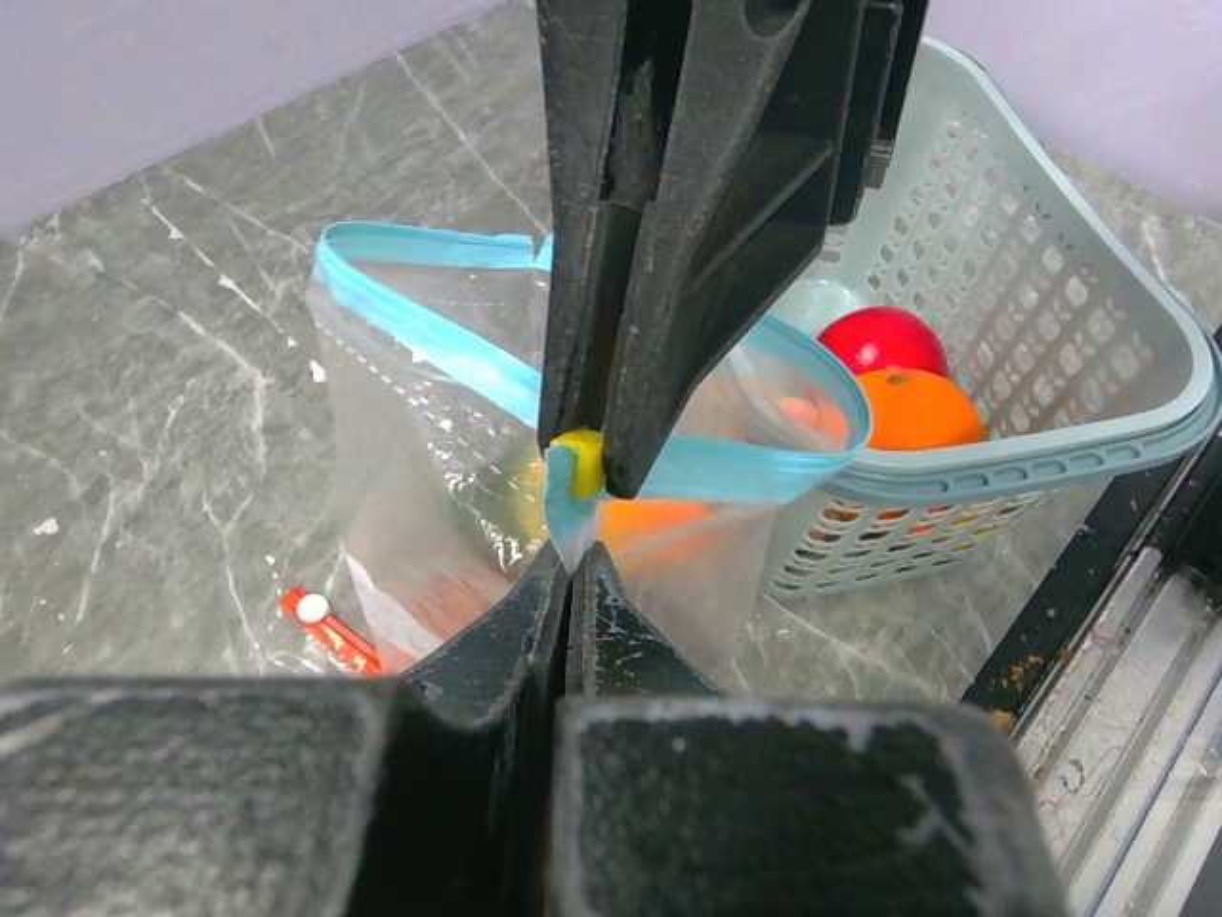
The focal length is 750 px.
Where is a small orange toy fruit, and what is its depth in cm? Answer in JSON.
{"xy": [923, 411], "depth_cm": 32.2}
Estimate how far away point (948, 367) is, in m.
0.423
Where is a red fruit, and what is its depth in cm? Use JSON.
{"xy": [881, 335], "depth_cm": 41.9}
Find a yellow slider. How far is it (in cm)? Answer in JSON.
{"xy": [583, 440], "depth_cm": 13.2}
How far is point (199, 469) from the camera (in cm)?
45.3
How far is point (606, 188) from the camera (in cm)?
12.4
